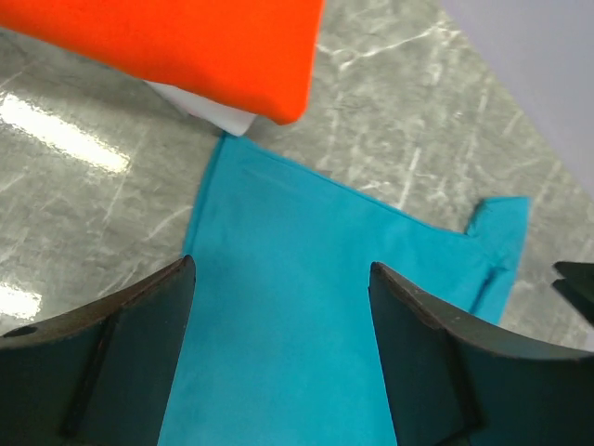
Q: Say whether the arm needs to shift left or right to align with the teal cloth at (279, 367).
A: Left.
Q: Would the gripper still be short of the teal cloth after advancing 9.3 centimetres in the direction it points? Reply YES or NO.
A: NO.
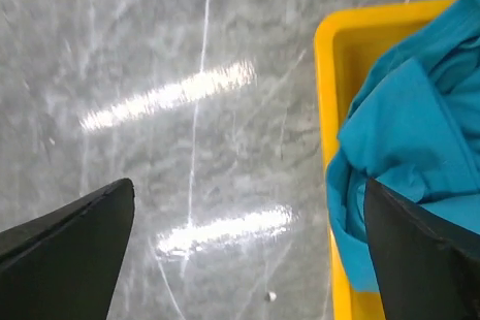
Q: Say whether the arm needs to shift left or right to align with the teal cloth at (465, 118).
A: Right.
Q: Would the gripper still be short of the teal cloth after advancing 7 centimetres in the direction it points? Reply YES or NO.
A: YES.
